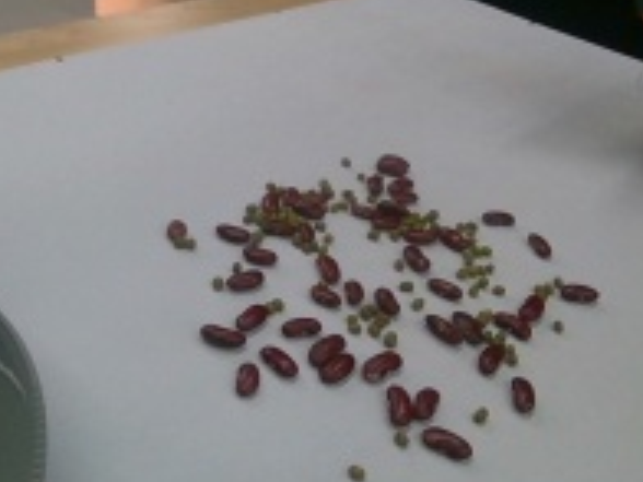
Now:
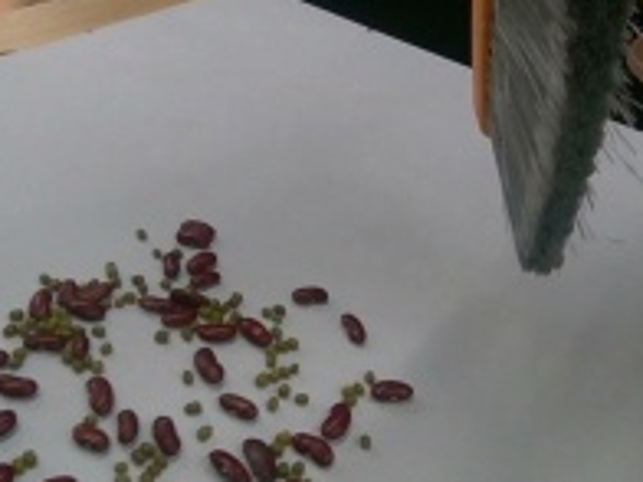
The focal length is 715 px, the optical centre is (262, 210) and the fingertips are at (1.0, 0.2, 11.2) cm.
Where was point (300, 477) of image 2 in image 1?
[503, 343]
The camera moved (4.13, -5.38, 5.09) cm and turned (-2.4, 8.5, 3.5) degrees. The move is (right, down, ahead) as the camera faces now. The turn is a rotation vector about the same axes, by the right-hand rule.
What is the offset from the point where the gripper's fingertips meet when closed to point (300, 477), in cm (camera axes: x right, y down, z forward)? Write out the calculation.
Match in image 1: (503, 343)
Lens distortion: small
Without the rotation = (503, 343) rotated by (2.4, -8.5, -3.5) degrees = (395, 297)
Disparity in y = 297 - 477 = -180 px
Pixels from centre = 297 - 210 = 87 px
Depth = (focal length · move down - pixels from centre · move ahead) / disparity = (715 · (-5.38) - 87 · 5.09) / (-180) = (-3846.7 - 442.83) / (-180) = -4289.53 / (-180) = 23.8 cm
Right of the camera = (x - centre x) · depth / focal length = (300 - 262) · 23.8 / 715 = 1.3 cm
Down from the camera = (y - centre y) · depth / focal length = (477 - 210) · 23.8 / 715 = 8.9 cm
Offset = (right, down, depth) - fingertips = (1.3, 8.9, 23.8) - (1.0, 0.2, 11.2) = (0.3, 8.7, 12.6) cm
Between the fingers? no
